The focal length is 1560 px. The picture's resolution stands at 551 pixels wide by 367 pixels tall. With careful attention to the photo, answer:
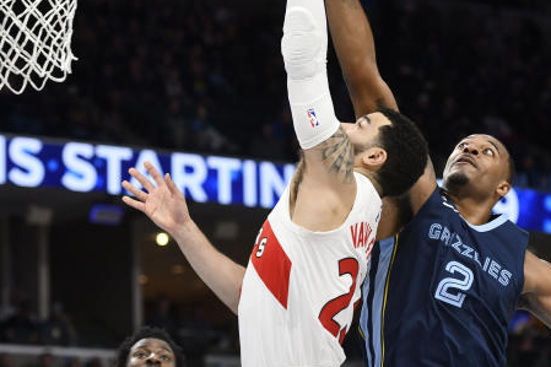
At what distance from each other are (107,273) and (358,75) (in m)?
17.5

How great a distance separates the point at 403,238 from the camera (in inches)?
206

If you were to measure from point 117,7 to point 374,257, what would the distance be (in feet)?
57.8

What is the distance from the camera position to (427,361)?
512cm

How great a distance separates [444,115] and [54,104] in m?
6.33

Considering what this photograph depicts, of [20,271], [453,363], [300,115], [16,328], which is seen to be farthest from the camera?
[20,271]

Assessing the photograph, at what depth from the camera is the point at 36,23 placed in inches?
327

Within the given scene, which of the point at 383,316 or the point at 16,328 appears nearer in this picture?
the point at 383,316

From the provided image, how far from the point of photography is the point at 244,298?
4525 millimetres

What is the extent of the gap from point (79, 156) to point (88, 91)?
1.98 meters

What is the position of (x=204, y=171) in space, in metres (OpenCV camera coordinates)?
(-0.88, -0.15, 19.31)

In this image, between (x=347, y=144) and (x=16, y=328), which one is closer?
(x=347, y=144)

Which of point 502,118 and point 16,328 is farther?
point 502,118

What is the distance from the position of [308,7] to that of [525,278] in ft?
5.02

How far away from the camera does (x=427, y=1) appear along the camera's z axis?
85.0ft

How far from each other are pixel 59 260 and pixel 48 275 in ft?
0.93

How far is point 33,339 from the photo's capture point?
18390mm

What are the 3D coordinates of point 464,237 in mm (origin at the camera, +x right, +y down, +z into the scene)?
(641, 183, 5285)

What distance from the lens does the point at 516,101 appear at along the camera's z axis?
24.7 metres

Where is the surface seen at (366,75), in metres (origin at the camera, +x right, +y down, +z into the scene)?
(0.31, -0.37, 5.30)

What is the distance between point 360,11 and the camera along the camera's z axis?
5461mm

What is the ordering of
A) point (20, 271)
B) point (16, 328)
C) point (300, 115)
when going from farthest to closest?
point (20, 271) → point (16, 328) → point (300, 115)

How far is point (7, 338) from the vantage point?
18.2m
